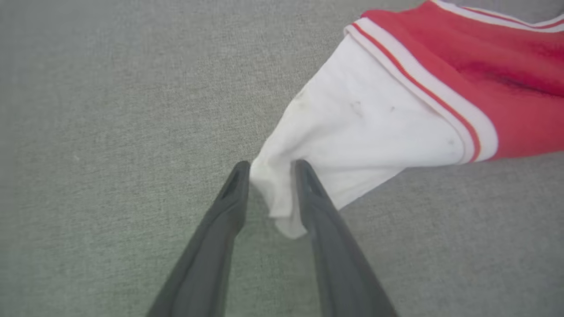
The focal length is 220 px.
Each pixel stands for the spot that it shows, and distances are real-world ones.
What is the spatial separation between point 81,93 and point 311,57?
0.172 m

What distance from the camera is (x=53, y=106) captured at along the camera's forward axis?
6.12 inches

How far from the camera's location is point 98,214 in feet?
0.419

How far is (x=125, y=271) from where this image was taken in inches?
4.65

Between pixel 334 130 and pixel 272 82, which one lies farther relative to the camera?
pixel 272 82

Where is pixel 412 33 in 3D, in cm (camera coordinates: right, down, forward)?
(8.6, -7.7, 13.7)

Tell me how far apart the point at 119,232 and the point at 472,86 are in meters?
0.224

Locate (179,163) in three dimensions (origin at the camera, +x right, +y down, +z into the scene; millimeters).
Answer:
(-62, 7, 134)

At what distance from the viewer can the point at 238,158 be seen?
133 millimetres

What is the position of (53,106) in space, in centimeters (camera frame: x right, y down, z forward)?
(-17.0, -3.4, 15.5)

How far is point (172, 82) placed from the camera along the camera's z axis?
0.153 metres

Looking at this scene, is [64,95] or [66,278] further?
[64,95]

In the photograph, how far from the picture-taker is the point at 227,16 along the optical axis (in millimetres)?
173

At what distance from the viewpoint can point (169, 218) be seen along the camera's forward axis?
0.125m

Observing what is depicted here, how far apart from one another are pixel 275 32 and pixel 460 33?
5.04 inches

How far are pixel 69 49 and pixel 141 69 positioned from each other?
0.080 metres

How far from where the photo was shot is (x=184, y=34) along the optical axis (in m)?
0.169

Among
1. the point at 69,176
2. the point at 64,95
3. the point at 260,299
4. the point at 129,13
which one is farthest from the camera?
the point at 129,13

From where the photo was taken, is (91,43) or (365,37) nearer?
(365,37)

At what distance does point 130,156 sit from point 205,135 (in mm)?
50

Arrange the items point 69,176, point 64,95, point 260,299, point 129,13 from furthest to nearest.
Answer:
point 129,13 → point 64,95 → point 69,176 → point 260,299

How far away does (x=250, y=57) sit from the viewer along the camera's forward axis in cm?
15.7

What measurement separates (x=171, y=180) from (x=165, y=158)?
0.015m
